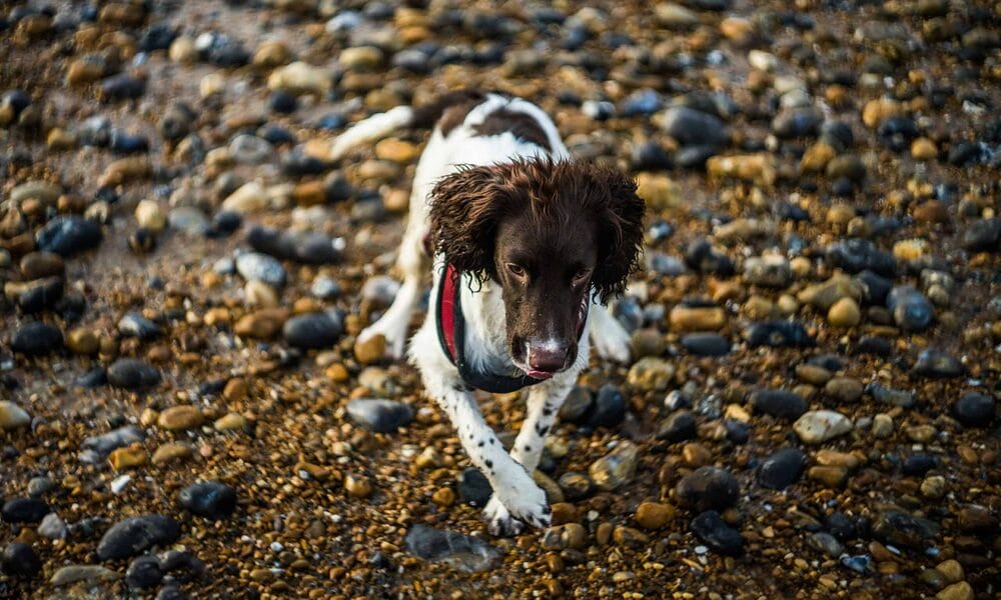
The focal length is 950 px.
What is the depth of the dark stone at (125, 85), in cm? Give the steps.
Endpoints: (99, 90), (146, 83)
Real size ≈ 29.6 cm
Size in pixels = √((146 − 99)² + (90 − 83)²) = 48 px
Depth = focal length × real size ÷ size in pixels = 950 × 29.6 ÷ 48 = 585.8 cm
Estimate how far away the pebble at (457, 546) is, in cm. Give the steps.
Endpoints: (405, 537), (496, 560)
Real size ≈ 34.0 cm
Size in pixels = √((496 − 405)² + (560 − 537)²) = 94 px
Depth = focal length × real size ÷ size in pixels = 950 × 34.0 ÷ 94 = 343.6 cm
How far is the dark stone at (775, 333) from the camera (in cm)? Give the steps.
Endpoints: (746, 338), (812, 338)
Real size ≈ 29.6 cm
Size in pixels = 812 − 746 = 66 px
Depth = focal length × real size ÷ size in pixels = 950 × 29.6 ÷ 66 = 426.1 cm
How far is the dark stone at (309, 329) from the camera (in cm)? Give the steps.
Endpoints: (282, 333), (343, 327)
Real size ≈ 28.3 cm
Size in pixels = √((343 − 282)² + (333 − 327)²) = 61 px
Depth = focal length × real size ÷ size in pixels = 950 × 28.3 ÷ 61 = 440.7 cm
